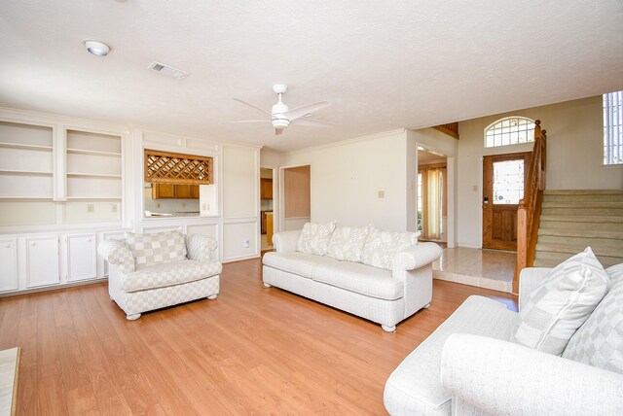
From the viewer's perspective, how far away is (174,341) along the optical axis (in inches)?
97.4

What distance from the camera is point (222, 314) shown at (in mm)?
3072

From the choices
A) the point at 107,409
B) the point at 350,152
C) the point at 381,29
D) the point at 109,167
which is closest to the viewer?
the point at 107,409

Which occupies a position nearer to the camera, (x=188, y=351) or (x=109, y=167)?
(x=188, y=351)

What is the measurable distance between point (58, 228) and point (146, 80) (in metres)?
2.97

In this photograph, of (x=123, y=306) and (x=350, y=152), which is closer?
(x=123, y=306)

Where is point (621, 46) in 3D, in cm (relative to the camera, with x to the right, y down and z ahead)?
(249, -130, 227)

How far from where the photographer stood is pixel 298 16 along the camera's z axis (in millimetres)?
1871

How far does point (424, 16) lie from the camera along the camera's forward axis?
1876mm

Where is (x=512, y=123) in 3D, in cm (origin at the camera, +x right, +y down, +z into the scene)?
(427, -179, 600)

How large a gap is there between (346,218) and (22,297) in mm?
5012

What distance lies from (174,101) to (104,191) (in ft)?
7.77

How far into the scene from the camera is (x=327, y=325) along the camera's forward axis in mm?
2797

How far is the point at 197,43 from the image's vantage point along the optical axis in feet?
7.15

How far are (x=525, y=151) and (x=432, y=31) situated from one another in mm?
5052

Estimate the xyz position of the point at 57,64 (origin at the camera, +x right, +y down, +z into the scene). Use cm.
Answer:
(-226, -128, 252)

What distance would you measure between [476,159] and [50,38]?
7.11m

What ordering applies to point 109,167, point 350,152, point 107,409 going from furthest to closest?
point 350,152
point 109,167
point 107,409

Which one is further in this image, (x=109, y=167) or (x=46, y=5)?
(x=109, y=167)

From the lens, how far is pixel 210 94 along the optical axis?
322cm

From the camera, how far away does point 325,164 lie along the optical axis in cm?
615

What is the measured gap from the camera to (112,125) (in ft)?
14.8

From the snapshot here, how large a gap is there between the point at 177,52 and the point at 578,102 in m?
6.78
